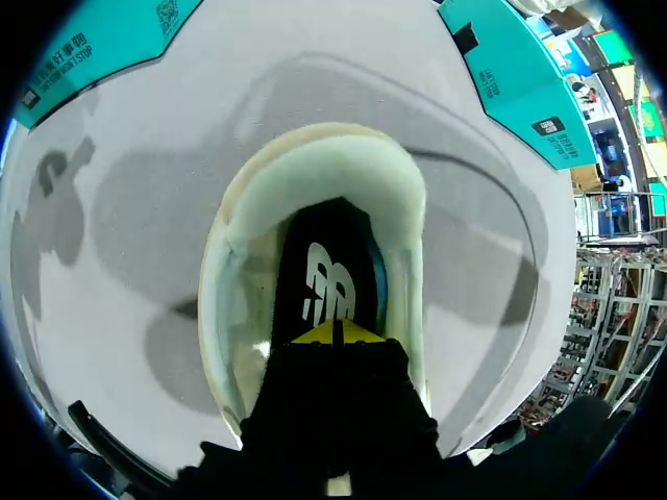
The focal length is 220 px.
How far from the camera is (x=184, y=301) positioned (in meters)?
0.125

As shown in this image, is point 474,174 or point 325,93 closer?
point 325,93

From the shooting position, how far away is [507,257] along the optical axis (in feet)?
0.731

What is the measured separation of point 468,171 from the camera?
0.201 m

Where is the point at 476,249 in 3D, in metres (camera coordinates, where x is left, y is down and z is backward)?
(-0.147, 0.010, -0.202)

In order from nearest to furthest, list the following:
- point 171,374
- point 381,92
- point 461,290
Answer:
point 171,374 → point 381,92 → point 461,290

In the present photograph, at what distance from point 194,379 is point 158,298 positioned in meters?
0.071

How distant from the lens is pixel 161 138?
117 millimetres

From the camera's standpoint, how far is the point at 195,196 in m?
0.128

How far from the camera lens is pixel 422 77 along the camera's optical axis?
19.0 cm

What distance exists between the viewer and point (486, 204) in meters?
0.209

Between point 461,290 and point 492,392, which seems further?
point 492,392

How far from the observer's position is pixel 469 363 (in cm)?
20.4

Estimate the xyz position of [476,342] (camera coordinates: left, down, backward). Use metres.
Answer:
(-0.166, 0.123, -0.206)

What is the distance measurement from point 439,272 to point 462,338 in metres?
0.090

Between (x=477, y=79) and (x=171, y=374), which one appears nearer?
(x=171, y=374)

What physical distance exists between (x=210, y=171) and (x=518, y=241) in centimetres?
36.0

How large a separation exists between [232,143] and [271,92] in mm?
54

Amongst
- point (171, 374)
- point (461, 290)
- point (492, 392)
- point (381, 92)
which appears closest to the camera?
point (171, 374)

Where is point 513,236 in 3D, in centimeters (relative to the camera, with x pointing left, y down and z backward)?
(-23.4, -0.4, -22.9)

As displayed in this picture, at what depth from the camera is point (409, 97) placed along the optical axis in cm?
18.1

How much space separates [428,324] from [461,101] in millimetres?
264

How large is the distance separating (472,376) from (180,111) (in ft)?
1.386
